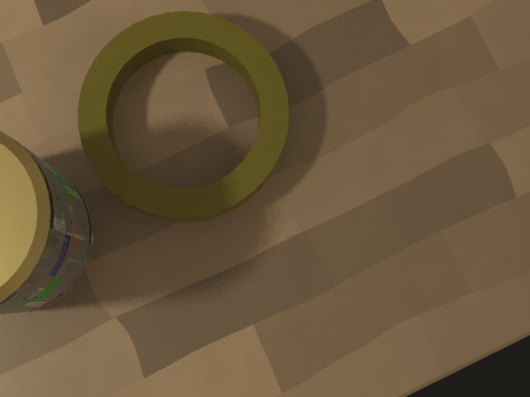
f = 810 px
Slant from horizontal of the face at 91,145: 0°
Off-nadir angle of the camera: 7°
